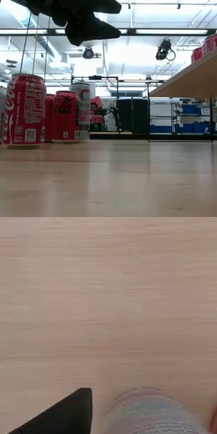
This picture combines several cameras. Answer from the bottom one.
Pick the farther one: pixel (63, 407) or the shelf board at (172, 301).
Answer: the shelf board at (172, 301)
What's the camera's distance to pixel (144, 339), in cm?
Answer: 21.2 centimeters
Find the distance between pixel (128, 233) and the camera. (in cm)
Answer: 21.4 centimeters
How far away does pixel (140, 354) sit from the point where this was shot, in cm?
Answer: 21.1 centimeters
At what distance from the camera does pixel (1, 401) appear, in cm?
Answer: 20.6 centimeters
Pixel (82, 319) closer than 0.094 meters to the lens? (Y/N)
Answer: N
